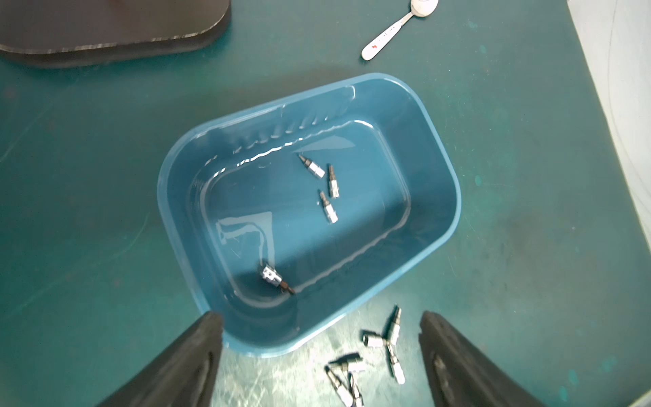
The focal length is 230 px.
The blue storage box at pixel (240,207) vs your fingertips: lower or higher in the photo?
higher
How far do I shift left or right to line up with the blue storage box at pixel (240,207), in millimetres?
left 79 mm
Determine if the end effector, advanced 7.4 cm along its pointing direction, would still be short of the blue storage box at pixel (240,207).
yes
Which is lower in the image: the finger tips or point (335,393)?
point (335,393)
